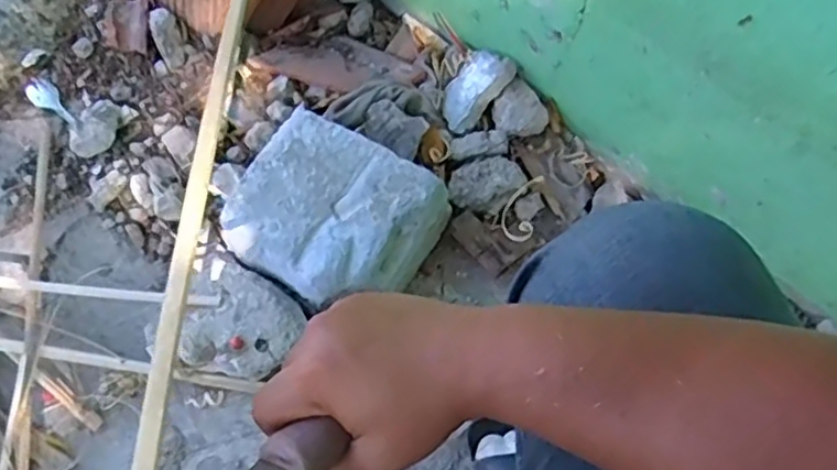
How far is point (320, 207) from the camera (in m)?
0.823
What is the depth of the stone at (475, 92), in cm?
94.4
